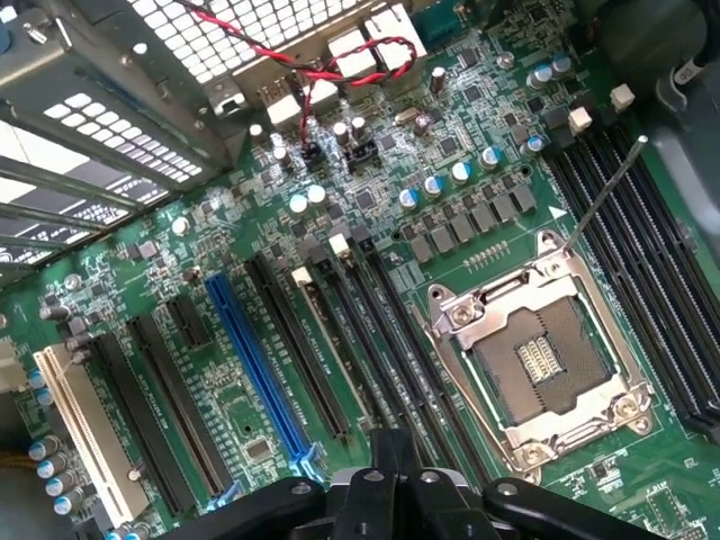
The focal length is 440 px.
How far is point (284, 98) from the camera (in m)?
0.193
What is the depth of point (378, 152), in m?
0.203
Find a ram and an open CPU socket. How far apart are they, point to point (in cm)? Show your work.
Ram: pixel (336, 349), depth ≈ 20.4 cm
Open CPU socket: pixel (540, 371), depth ≈ 20.2 cm
Difference in the image plane ≈ 9.4 cm
Depth difference = 20.4 − 20.2 = 0.2 cm
Distance = √(difference in the image plane² + depth difference²) = √(9.4² + 0.2²) = 9.4 cm
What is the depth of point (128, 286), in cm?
21.0
